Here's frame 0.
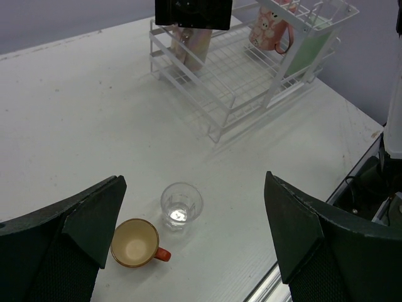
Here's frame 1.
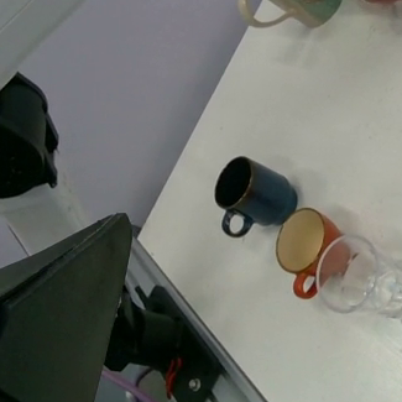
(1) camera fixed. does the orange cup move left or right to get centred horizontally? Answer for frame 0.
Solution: right
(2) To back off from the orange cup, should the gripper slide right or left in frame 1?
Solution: left
